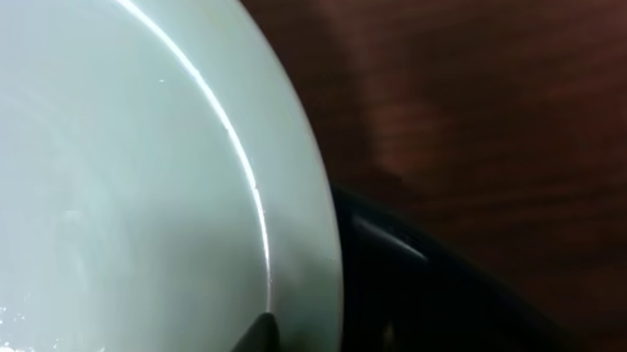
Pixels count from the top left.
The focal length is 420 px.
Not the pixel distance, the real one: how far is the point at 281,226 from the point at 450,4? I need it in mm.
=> Looks like 93 millimetres.
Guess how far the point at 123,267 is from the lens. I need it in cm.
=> 11.0 centimetres.
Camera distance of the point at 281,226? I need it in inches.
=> The point at 281,226 sits about 4.0 inches away.
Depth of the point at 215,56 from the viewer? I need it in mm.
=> I'd estimate 113 millimetres.
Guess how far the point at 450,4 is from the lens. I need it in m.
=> It's about 0.137 metres away.
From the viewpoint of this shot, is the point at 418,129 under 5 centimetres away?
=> No
